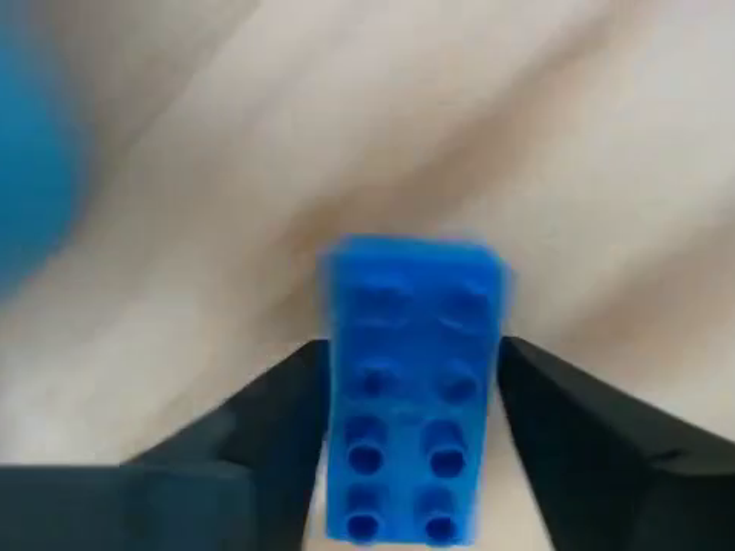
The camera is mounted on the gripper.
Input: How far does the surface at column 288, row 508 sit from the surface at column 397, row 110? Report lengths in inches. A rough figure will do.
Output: 3 in
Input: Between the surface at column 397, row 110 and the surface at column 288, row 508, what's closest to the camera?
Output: the surface at column 288, row 508
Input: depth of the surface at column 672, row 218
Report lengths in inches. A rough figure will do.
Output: 4 in
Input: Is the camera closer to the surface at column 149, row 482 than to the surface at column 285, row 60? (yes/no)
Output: yes
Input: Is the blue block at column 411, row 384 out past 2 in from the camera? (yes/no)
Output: yes
